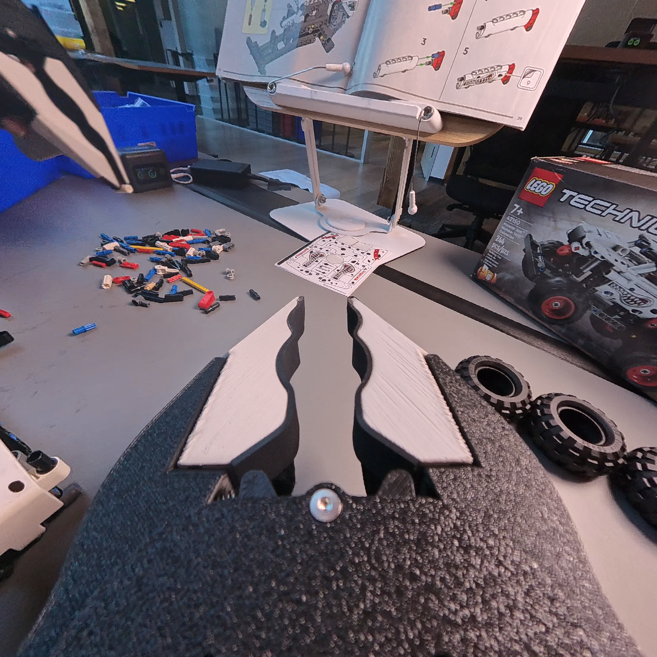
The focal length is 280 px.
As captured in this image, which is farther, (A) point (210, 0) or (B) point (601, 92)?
(A) point (210, 0)

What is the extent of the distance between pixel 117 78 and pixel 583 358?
165.46 inches

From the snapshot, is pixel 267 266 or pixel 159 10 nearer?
pixel 267 266

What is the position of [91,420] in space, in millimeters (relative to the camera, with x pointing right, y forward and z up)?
(-157, 183, -61)

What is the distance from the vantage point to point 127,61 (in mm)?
2425

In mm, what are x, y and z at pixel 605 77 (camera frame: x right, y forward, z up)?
(996, 990, 903)

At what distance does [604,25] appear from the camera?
2150 millimetres

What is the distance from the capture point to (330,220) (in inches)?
17.45

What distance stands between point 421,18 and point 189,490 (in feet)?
1.311

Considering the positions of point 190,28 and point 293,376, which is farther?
point 190,28

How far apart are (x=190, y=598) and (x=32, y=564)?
0.165 metres

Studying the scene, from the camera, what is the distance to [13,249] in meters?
0.318

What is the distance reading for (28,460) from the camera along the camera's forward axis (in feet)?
0.329

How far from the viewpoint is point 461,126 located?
278 millimetres

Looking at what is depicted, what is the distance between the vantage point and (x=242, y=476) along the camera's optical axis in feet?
0.209

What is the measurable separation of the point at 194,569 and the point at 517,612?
4.9 cm

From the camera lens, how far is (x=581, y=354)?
0.278 metres
